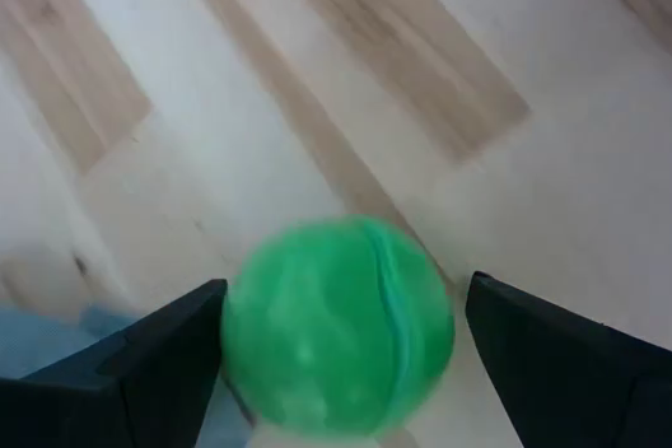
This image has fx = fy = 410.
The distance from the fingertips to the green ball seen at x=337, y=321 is 2.6 cm.
